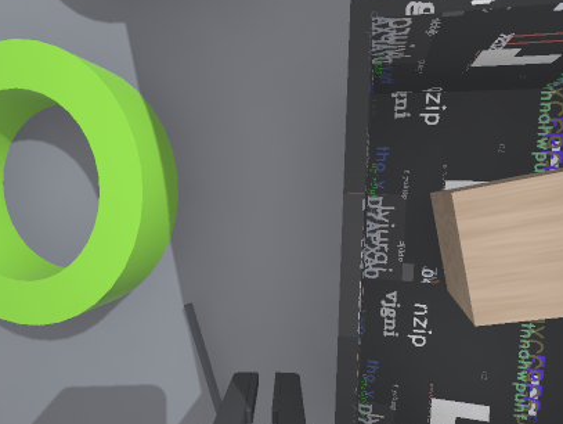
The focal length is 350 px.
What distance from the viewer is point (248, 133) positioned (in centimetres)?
14.4

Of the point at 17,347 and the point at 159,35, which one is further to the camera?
the point at 17,347

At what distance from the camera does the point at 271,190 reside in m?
0.142

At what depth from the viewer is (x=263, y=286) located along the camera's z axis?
14.5 cm

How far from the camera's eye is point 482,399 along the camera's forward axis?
12.3cm

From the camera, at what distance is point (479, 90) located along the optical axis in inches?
4.67

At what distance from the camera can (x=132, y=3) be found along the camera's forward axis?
154 mm

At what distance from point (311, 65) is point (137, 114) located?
0.070 m

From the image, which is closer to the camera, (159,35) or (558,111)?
(558,111)

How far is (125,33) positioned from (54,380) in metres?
0.167

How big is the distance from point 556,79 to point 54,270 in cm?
20.7

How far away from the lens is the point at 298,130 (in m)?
0.138

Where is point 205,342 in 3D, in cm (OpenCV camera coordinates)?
(-3.3, 5.7, 15.3)

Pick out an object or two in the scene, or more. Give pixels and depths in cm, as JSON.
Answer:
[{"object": "bin", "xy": [464, 126], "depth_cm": 12.0}, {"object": "block", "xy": [547, 244], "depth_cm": 8.5}]

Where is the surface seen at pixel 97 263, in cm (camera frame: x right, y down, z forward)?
(-7.0, 2.0, 13.6)

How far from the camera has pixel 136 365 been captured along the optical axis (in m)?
0.163

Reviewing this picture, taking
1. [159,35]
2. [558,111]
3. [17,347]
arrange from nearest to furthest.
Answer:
[558,111] → [159,35] → [17,347]

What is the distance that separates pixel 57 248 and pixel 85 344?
0.047 metres
